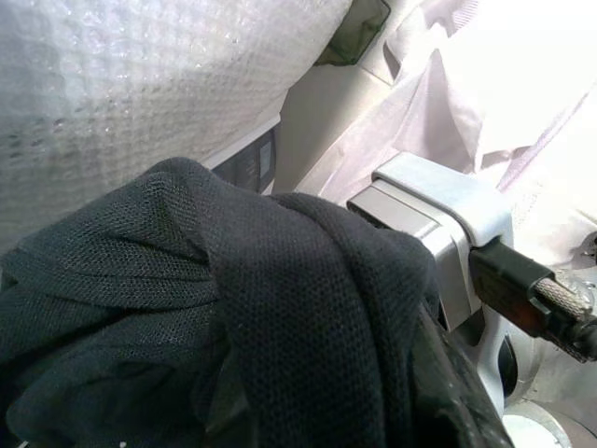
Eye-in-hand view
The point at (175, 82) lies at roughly 18 cm from the camera.
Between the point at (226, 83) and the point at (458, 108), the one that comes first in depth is the point at (226, 83).
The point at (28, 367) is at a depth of 9 cm.
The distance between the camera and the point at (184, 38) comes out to 16 cm.
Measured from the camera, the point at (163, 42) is 16 cm away.
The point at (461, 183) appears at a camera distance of 11 cm.
